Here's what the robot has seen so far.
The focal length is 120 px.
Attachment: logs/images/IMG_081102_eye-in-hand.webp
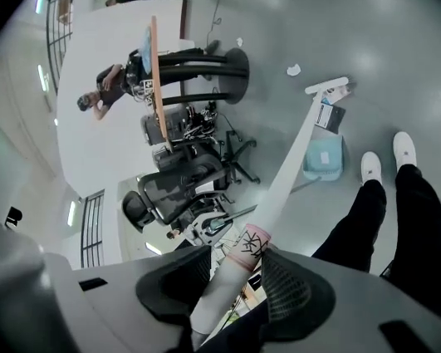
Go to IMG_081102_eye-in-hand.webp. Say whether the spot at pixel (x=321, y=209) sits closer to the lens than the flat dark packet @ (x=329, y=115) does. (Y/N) N.
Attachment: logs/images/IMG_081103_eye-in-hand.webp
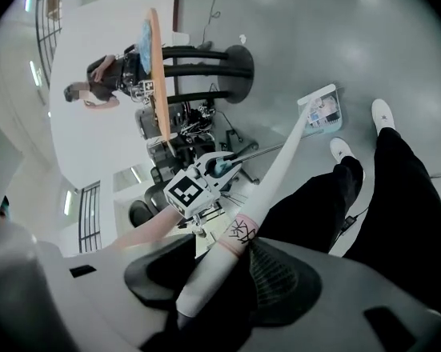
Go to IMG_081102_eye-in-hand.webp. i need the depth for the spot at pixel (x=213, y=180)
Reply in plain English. Close to 101.1cm.
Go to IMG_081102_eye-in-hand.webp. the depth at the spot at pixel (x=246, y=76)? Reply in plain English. Somewhere near 89.1cm.
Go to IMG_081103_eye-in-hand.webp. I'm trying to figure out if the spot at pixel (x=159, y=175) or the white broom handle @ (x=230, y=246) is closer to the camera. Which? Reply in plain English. The white broom handle @ (x=230, y=246) is closer.
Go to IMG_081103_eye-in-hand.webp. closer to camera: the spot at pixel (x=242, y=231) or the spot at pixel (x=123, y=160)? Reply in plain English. The spot at pixel (x=242, y=231) is in front.
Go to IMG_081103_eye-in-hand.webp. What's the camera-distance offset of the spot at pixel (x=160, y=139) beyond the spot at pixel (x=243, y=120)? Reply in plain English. 122.9cm behind.
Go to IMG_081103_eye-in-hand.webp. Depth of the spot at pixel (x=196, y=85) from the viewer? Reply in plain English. 164.2cm.
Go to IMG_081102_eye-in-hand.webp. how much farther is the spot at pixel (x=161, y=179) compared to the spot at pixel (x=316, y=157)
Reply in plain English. Looks like 16.7cm.
